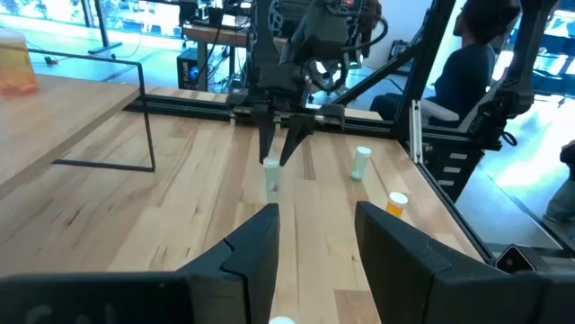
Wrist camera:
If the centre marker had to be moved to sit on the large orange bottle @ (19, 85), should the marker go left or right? Left.
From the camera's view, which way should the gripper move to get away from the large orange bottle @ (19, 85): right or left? Right.
